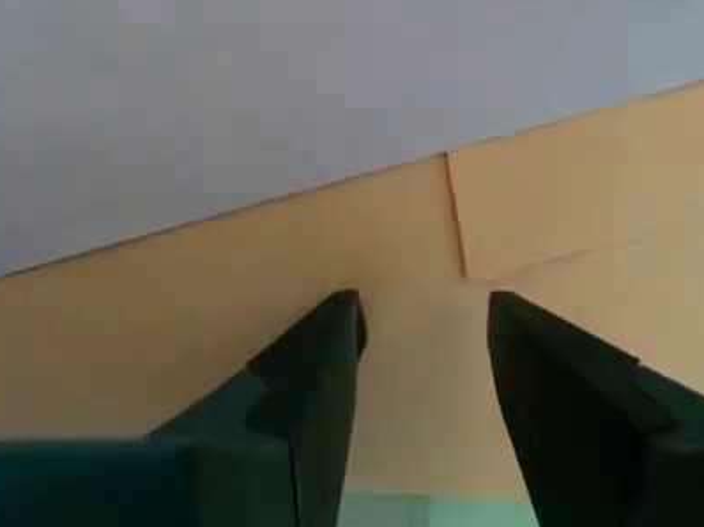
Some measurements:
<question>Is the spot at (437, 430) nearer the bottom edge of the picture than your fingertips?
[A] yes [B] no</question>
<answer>A</answer>
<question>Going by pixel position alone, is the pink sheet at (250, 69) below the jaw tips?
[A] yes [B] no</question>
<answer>B</answer>
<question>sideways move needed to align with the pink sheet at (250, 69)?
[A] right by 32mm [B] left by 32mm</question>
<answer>B</answer>
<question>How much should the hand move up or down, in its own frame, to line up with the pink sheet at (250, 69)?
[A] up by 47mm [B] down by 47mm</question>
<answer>A</answer>
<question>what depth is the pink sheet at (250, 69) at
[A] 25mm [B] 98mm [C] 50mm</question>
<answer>B</answer>
